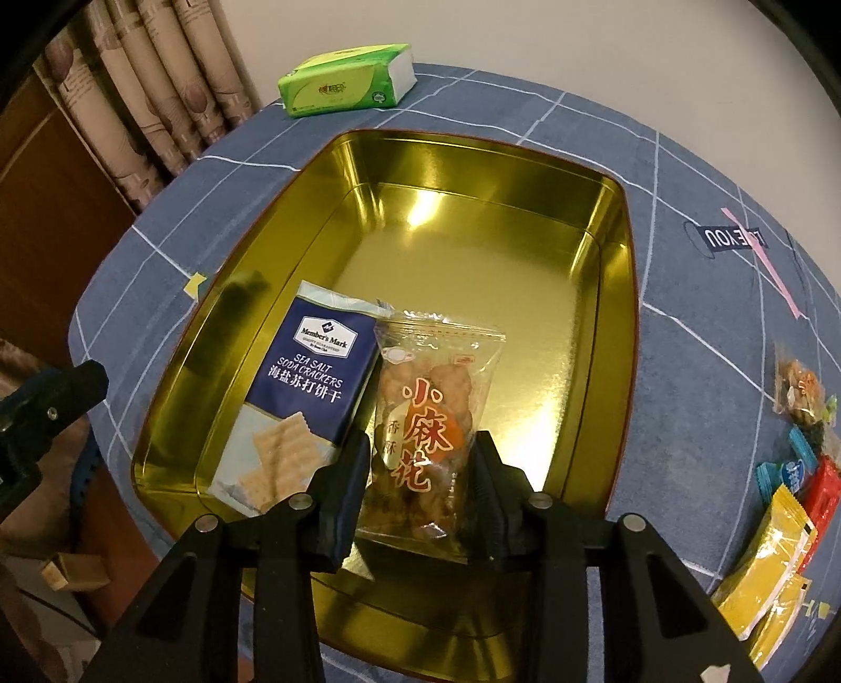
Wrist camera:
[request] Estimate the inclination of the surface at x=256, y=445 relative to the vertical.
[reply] 87 deg
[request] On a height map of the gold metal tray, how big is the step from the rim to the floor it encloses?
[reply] 4.5 cm
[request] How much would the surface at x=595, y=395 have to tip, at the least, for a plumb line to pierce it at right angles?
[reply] 88 deg
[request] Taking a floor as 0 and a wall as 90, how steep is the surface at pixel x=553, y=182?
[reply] 89 deg
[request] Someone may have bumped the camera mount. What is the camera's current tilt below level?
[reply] 65 deg
